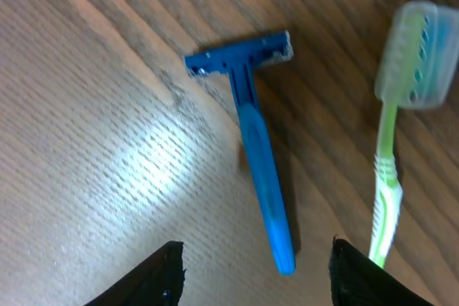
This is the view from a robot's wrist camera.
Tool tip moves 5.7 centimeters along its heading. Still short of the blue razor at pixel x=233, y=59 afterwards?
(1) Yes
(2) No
2
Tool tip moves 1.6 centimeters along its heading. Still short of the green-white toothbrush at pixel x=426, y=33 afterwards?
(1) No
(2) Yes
2
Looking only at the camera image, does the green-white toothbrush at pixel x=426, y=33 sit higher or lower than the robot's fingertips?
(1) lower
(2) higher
2
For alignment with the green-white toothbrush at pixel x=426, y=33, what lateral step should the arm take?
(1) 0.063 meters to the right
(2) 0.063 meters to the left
1
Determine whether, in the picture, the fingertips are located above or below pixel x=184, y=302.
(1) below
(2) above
2
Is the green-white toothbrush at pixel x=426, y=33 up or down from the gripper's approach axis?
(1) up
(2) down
1
